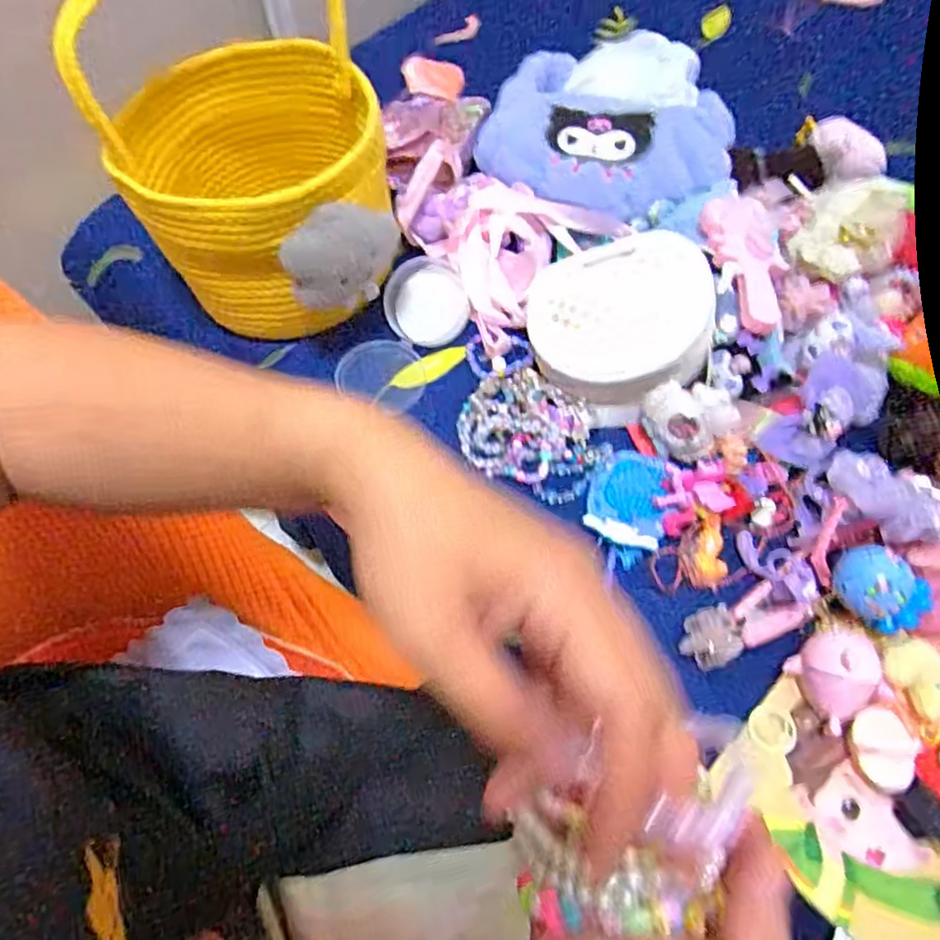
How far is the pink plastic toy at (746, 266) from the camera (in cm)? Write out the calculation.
Edges: (722, 195), (781, 328)
Real size ≈ 12.5 cm
Size in the image = √((781 - 722)² + (328 - 195)²) = 145 px
Focal length ≈ 650 px
Distance = focal length · real size / size in the image = 650 · 12.5 / 145 = 56.0 cm
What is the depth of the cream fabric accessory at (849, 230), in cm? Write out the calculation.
Edges: (792, 234), (906, 233)
Real size ≈ 9.7 cm
Size in the image = √((906 - 792)² + (234 - 233)²) = 114 px
Distance = focal length · real size / size in the image = 650 · 9.7 / 114 = 55.3 cm
